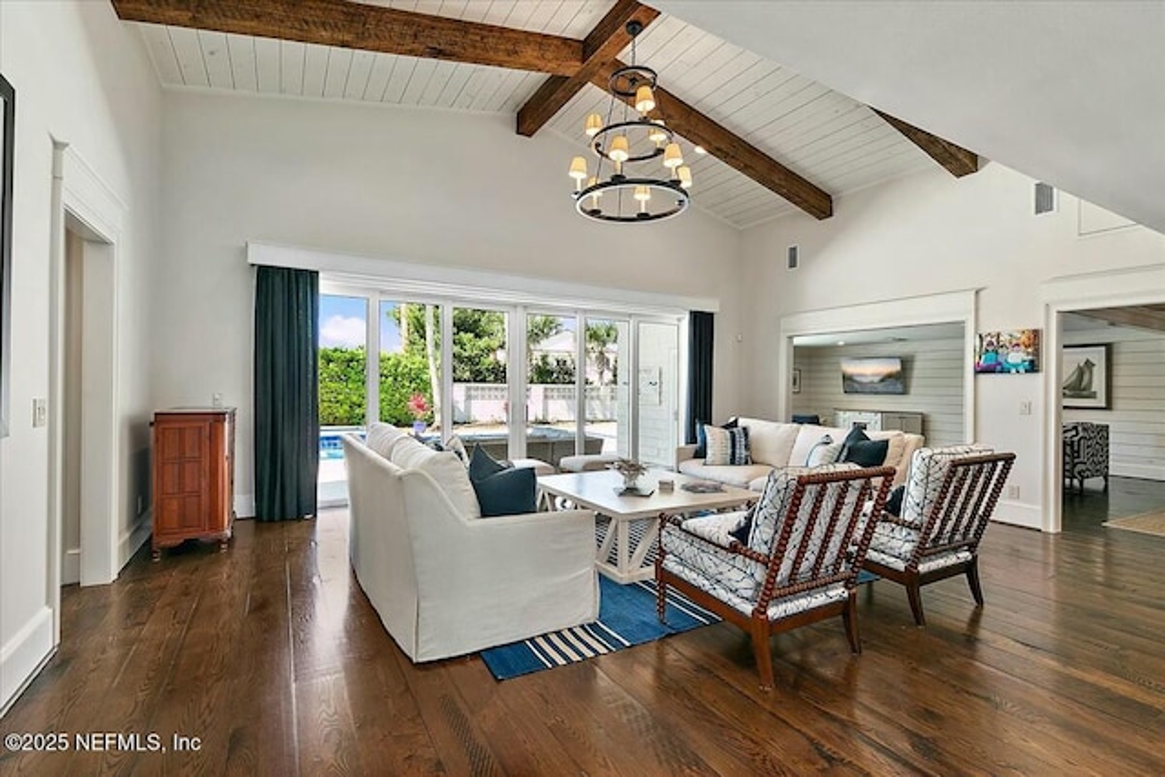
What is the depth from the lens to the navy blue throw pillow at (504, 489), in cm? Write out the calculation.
Edges: (472, 486), (536, 486)
Real size across the view ≈ 32.3 cm
Size in pixels = 536 - 472 = 64 px
Focal length ≈ 570 px
Distance from the camera = focal length × real size / size in pixels = 570 × 32.3 / 64 = 287.7 cm
